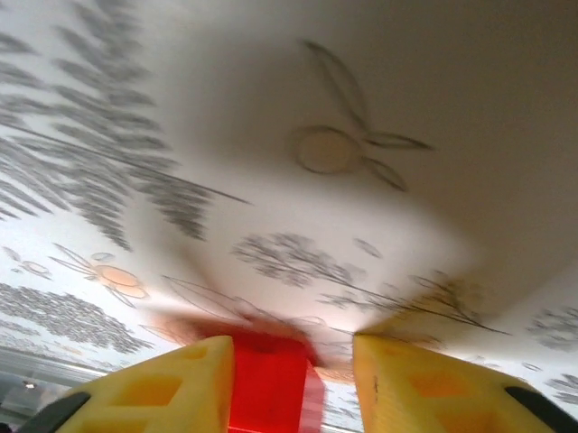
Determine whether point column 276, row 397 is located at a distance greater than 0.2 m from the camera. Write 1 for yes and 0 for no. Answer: 0
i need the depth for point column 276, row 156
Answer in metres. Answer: approximately 0.045 m
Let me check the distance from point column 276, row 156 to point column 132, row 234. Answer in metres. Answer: approximately 0.038 m
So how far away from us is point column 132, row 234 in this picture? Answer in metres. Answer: approximately 0.068 m
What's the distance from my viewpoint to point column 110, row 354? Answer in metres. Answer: approximately 0.163 m
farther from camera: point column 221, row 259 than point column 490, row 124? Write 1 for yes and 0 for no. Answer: 1
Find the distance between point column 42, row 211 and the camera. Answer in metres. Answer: approximately 0.067 m
